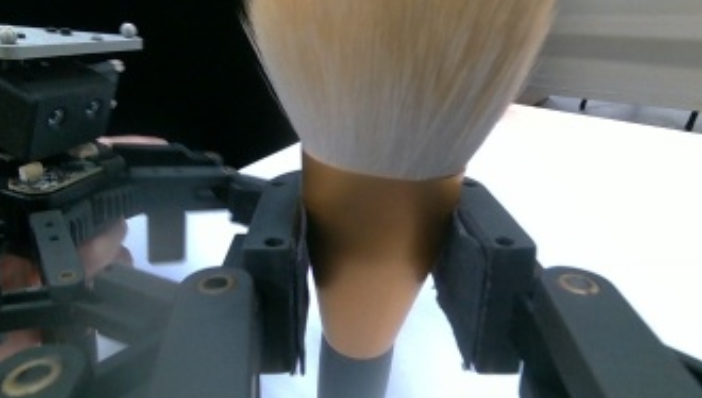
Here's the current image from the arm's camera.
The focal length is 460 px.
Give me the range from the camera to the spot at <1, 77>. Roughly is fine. 16 centimetres.
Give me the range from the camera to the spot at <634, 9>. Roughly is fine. 129 centimetres.
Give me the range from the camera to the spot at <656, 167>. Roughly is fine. 37 centimetres.
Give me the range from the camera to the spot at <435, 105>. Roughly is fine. 7 centimetres.
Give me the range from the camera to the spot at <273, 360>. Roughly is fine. 8 centimetres.
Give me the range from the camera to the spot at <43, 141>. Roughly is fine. 18 centimetres.
